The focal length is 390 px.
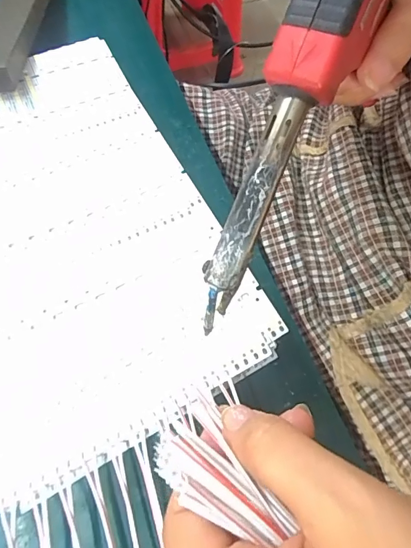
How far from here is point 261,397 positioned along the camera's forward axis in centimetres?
23.6

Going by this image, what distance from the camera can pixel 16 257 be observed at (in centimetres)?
21.6

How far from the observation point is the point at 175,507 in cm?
16.3

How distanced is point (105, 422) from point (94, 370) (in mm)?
23

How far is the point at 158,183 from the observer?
0.772 feet

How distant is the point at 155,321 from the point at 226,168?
0.188 m

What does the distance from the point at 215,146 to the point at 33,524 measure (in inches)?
11.43

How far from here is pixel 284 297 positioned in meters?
0.313

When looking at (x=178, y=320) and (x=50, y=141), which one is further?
(x=50, y=141)

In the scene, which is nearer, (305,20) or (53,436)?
(305,20)

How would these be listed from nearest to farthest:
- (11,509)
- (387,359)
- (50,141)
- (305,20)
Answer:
1. (305,20)
2. (11,509)
3. (50,141)
4. (387,359)

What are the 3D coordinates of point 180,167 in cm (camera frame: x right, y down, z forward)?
(-1.6, -6.9, 24.1)

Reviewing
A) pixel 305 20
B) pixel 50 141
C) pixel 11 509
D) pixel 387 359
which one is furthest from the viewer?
pixel 387 359

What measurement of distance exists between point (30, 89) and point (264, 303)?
8.37 inches

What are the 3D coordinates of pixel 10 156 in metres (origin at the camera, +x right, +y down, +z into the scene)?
(-0.122, -0.075, 0.234)

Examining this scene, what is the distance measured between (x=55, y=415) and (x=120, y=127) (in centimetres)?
16.7

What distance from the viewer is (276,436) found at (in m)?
0.149

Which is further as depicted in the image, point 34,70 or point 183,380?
point 34,70

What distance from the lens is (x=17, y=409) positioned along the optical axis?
0.638ft

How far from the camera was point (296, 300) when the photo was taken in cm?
31.5

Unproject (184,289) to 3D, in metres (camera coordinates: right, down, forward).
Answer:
(-0.011, 0.005, 0.217)

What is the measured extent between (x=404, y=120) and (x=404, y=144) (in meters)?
0.014

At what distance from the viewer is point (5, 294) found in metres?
0.208
